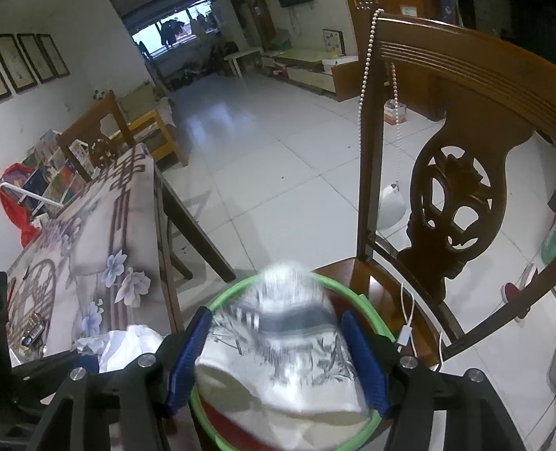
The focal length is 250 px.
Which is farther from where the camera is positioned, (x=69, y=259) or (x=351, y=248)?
(x=351, y=248)

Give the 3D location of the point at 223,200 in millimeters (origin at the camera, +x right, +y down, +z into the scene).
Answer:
(-353, -167, 1588)

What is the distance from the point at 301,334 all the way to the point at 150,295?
264 millimetres

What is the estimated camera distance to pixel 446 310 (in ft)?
1.257

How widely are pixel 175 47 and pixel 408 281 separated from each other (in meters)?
5.502

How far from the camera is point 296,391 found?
80 mm

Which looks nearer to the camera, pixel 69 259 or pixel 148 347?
pixel 148 347

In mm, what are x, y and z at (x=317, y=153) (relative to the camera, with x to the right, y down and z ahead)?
(268, -494, 1656)

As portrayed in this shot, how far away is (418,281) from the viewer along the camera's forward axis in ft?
1.424

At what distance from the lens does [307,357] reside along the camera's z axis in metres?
0.087

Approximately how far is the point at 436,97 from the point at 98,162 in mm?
2377

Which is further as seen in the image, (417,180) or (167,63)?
(167,63)

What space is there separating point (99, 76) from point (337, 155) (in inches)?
133.35

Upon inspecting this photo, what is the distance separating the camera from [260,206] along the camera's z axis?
1447 millimetres

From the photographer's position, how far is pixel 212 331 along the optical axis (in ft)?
0.290

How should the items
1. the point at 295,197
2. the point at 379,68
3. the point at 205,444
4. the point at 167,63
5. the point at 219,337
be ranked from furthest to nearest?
1. the point at 167,63
2. the point at 295,197
3. the point at 379,68
4. the point at 205,444
5. the point at 219,337

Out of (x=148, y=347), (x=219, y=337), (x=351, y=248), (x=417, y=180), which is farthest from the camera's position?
(x=351, y=248)

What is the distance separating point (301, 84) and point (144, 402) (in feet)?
10.193

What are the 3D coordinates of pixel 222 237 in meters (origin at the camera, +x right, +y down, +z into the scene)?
(-0.305, 0.066, 1.359)

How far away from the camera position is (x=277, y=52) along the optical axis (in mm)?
2910

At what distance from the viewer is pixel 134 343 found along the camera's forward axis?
0.403ft

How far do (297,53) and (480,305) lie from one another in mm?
3114

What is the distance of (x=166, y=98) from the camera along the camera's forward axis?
2869 millimetres
